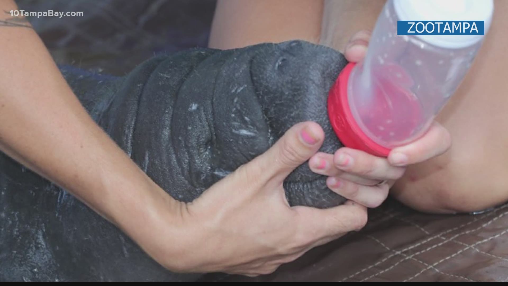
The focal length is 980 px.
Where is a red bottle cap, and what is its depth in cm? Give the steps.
Pixel: (347, 118)
Opposite edges: (334, 84), (372, 154)
Size in pixels = √((372 − 334)² + (154 − 84)²) = 80 px
Actual size ≈ 5.4 cm
Depth = focal length × actual size ÷ size in pixels = 980 × 5.4 ÷ 80 = 66.2 cm
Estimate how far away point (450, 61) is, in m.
0.611
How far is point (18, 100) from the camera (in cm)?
68.4
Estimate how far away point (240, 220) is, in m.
0.711
